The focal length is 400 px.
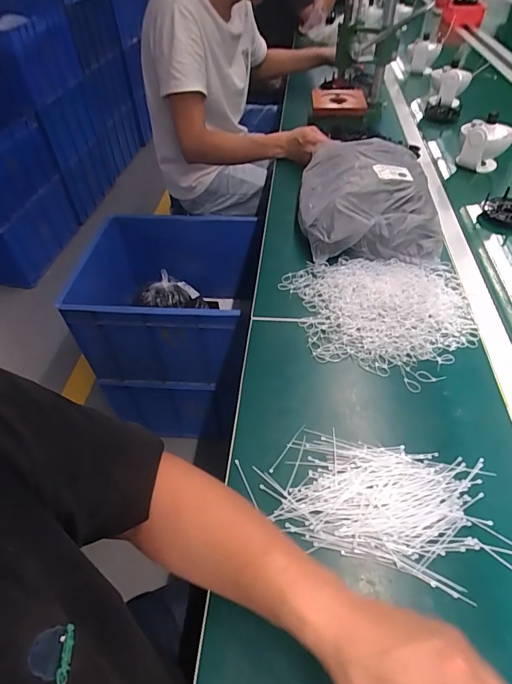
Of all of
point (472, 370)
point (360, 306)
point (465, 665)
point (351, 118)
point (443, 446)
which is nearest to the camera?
point (465, 665)

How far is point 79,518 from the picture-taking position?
0.261 m

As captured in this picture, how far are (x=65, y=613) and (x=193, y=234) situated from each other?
44.87 inches

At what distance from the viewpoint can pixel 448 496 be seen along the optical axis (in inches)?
16.71

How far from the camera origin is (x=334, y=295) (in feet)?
2.162

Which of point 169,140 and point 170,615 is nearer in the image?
point 170,615

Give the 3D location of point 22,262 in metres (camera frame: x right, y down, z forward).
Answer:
(-1.069, -0.361, 1.892)

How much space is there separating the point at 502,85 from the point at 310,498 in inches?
56.92

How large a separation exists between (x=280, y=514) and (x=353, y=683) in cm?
19.0

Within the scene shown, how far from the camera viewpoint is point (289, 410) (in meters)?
0.519

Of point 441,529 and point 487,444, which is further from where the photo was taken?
point 487,444

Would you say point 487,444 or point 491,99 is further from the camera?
point 491,99

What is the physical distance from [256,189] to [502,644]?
1.260 meters

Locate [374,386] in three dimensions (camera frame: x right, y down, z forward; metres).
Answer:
(0.163, 0.062, 0.542)

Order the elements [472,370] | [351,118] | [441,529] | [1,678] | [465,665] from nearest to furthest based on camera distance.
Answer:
[1,678] → [465,665] → [441,529] → [472,370] → [351,118]

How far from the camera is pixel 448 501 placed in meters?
0.421

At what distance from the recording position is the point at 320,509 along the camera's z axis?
0.422m

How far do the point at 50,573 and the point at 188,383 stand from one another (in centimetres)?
90.9

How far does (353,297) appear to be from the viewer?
644 mm

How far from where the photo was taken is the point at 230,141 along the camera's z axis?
3.497ft

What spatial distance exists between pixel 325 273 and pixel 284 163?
0.472 metres

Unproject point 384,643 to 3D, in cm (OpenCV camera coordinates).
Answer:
(8.1, 19.1, 24.2)

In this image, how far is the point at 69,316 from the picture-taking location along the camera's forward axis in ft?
3.131
